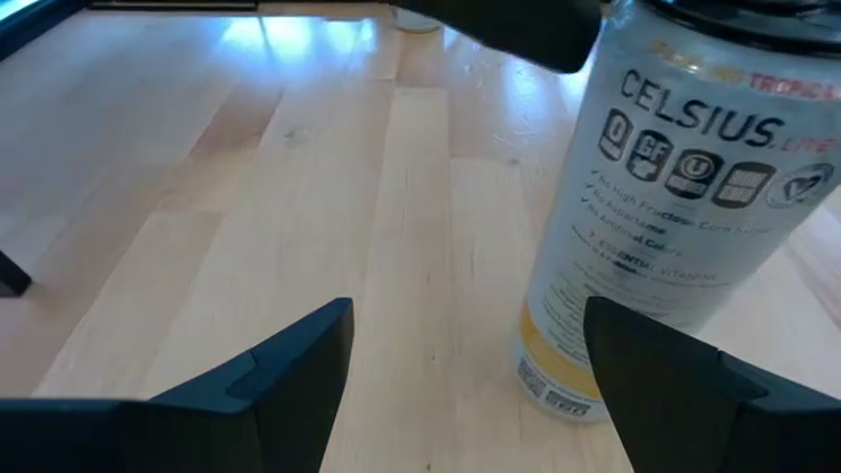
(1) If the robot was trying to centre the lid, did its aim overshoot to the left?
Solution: Yes.
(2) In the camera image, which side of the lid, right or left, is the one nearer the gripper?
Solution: Left.
